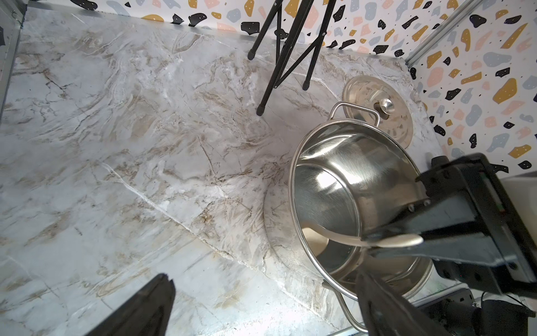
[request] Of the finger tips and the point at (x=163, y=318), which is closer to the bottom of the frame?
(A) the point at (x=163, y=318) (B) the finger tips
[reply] (A)
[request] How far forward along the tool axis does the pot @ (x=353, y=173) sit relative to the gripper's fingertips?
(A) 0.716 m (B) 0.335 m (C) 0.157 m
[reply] (B)
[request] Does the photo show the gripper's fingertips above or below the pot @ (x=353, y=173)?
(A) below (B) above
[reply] (A)
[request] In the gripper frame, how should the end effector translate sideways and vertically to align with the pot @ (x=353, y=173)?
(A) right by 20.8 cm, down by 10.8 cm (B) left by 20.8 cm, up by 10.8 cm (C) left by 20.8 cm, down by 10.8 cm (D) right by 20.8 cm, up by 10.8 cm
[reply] (A)
